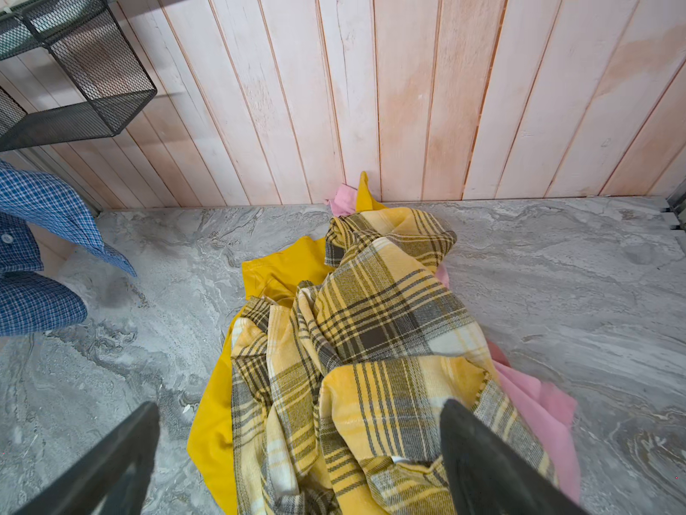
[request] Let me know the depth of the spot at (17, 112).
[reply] 46.2 centimetres.
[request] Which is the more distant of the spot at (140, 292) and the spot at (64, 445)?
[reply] The spot at (140, 292).
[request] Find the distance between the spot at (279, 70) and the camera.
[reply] 41.0 centimetres.
